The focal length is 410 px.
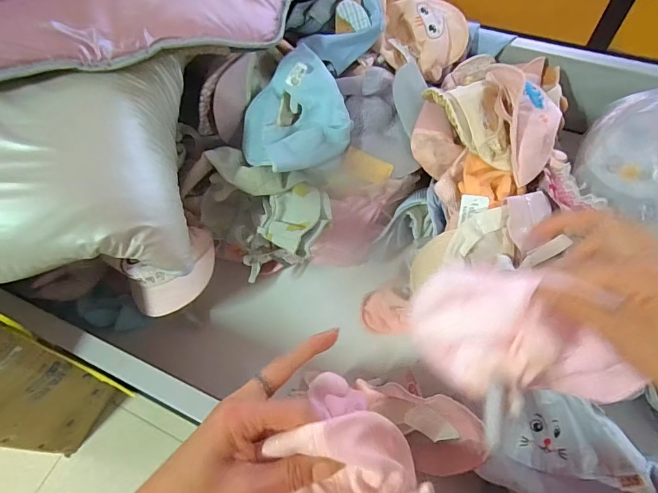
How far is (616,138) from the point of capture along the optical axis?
558 mm

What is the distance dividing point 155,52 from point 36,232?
239 millimetres

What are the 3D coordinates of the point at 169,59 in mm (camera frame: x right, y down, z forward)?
(-214, -252, 549)

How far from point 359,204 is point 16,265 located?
16.79 inches

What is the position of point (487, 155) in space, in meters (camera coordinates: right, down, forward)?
(0.221, -0.127, 0.571)

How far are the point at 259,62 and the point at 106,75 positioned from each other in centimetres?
22.7

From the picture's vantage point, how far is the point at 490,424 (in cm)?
28.1

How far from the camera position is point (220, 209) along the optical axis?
61.3 centimetres

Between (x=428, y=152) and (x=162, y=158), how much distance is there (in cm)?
36.2

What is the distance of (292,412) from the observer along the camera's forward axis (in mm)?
255

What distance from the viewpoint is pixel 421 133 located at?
1.930 feet

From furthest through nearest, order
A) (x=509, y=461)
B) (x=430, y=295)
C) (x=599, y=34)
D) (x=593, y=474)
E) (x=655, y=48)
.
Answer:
(x=599, y=34), (x=655, y=48), (x=509, y=461), (x=593, y=474), (x=430, y=295)

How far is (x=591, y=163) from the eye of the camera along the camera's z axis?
60.4 centimetres

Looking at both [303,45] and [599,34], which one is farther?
[599,34]

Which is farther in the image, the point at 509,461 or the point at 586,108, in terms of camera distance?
the point at 586,108

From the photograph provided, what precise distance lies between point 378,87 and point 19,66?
0.445 metres

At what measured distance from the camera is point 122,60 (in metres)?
0.467

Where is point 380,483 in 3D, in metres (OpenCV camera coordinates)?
(0.032, 0.150, 0.258)

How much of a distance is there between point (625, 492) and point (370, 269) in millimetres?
427

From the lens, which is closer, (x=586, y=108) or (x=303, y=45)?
(x=303, y=45)

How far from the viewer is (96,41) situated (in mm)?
466

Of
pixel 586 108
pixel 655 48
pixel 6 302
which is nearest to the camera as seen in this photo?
pixel 6 302

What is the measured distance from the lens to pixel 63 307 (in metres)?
0.629
